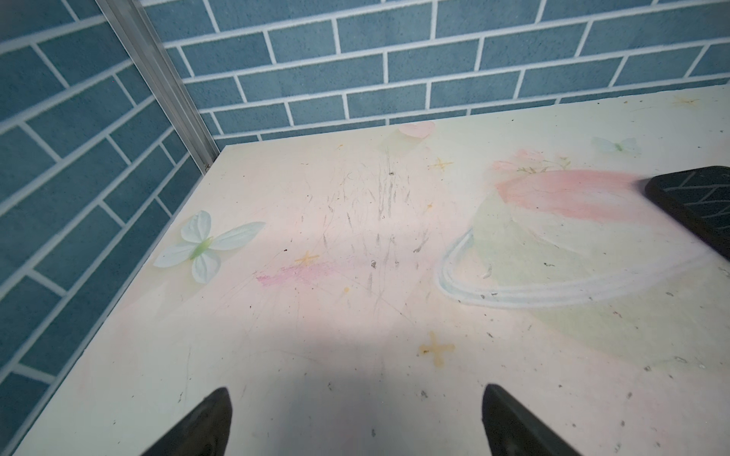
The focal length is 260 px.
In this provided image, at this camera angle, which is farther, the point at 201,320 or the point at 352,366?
the point at 201,320

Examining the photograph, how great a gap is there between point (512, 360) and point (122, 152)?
46.3 centimetres

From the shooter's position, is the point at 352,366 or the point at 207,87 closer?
the point at 352,366

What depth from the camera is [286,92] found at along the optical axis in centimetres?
38.8

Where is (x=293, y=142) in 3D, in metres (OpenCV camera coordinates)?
(-0.099, -0.159, 0.409)

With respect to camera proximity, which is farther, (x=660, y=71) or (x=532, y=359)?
(x=660, y=71)

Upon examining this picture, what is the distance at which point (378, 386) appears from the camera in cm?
16.9

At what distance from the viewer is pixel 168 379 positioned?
7.61 inches

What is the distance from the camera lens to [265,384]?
0.18 meters

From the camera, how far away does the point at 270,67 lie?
1.200 ft

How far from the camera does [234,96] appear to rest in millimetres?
396

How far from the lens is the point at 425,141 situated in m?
0.35

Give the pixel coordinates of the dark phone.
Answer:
(699, 205)

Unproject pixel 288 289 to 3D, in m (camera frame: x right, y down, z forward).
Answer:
(-0.060, 0.034, 0.230)

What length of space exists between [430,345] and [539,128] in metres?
0.32

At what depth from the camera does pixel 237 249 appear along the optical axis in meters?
0.27

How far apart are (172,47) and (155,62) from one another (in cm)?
3.0

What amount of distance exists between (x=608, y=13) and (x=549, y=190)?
23.5 centimetres
